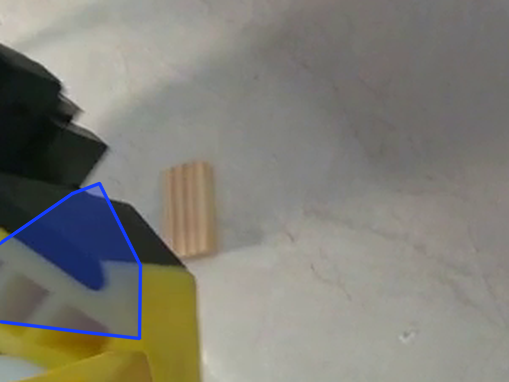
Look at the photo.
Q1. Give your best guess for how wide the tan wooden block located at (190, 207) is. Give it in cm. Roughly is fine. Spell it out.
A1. three centimetres

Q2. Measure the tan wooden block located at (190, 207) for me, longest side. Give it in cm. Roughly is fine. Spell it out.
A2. six centimetres

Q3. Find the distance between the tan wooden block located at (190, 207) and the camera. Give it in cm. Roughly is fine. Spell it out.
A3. forty-one centimetres

